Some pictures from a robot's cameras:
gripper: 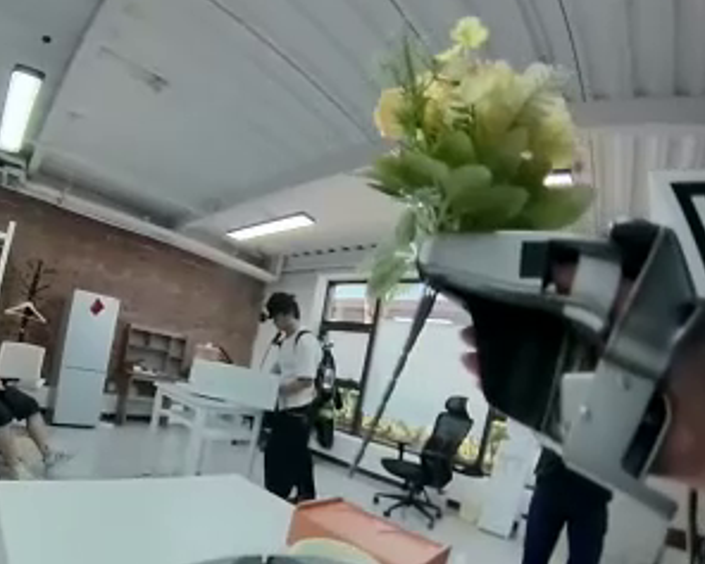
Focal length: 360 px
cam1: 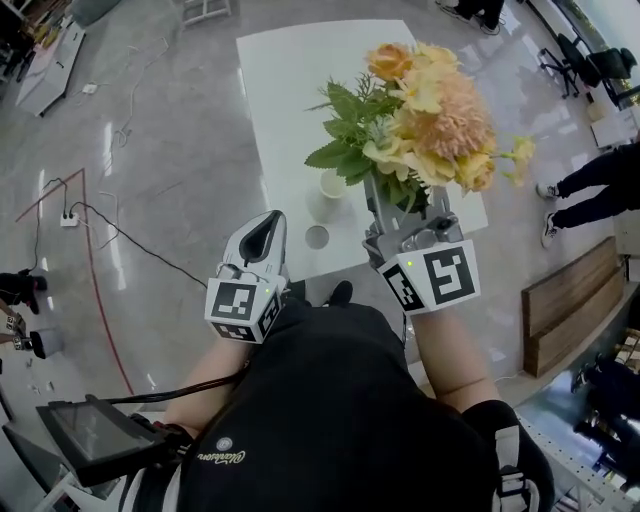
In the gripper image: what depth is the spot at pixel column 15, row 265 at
approximately 2.83 meters
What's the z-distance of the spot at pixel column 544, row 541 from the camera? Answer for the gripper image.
approximately 1.38 meters
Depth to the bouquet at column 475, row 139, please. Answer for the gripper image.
approximately 0.21 meters
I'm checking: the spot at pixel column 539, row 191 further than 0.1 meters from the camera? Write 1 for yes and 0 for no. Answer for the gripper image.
1
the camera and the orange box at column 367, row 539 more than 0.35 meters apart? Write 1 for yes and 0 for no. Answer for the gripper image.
1
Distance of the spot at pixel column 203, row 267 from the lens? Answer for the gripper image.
approximately 4.80 meters
